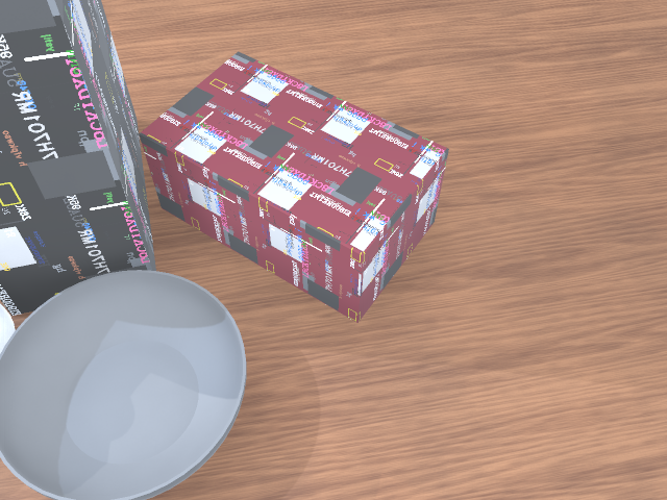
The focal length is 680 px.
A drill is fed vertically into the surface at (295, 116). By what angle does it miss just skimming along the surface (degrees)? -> 90
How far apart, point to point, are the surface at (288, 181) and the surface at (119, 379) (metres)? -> 0.124
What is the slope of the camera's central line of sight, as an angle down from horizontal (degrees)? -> 54
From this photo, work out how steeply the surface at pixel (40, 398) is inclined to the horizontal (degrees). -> 31
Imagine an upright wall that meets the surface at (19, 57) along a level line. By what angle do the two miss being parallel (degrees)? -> 0
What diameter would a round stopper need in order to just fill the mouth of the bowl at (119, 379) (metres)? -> 0.109
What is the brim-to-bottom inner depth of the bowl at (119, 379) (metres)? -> 0.026
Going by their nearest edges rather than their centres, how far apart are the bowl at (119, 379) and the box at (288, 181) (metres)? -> 0.040
